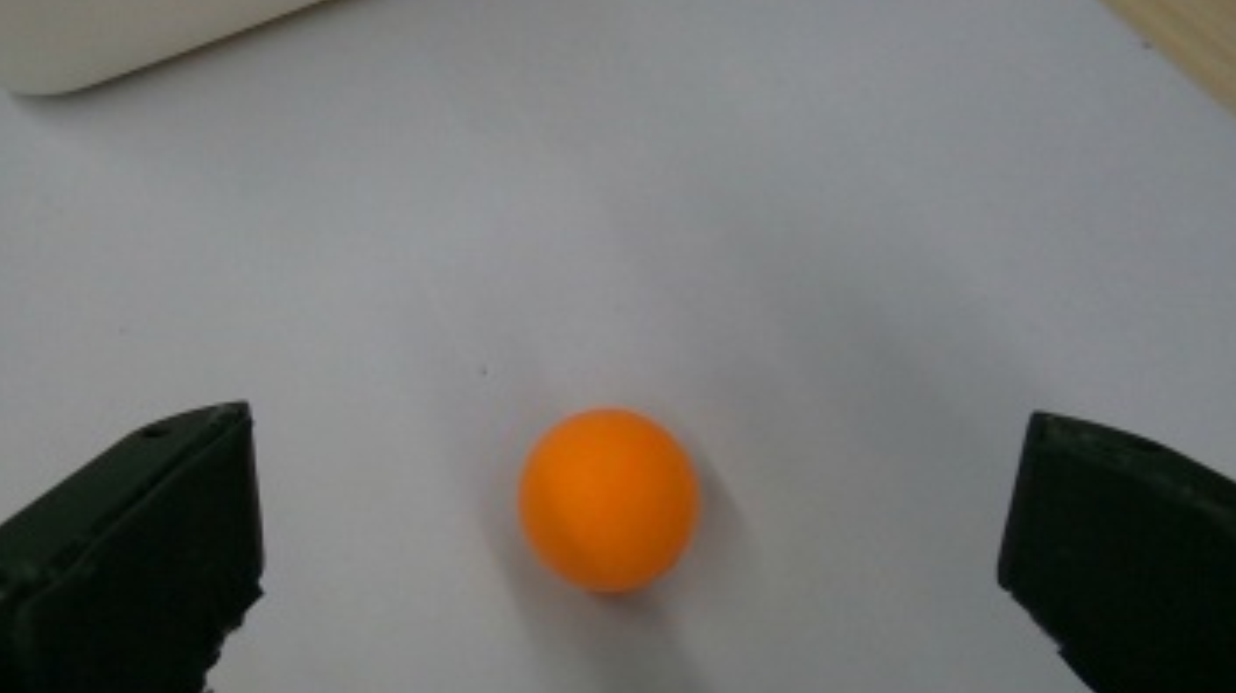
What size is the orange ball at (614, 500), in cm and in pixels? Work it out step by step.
Actual size ≈ 3.8 cm
Endpoints: (519, 500), (698, 500)
Size in pixels = 698 - 519 = 179 px
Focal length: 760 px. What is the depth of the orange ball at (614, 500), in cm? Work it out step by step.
Distance from the camera = focal length * actual size / size in pixels = 760 * 3.8 / 179 = 16.1 cm
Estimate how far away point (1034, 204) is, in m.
0.224
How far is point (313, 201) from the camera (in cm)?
23.2
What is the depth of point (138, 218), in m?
0.231
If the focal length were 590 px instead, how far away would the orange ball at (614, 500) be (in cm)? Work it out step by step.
Distance from the camera = focal length * actual size / size in pixels = 590 * 3.8 / 179 = 12.5 cm
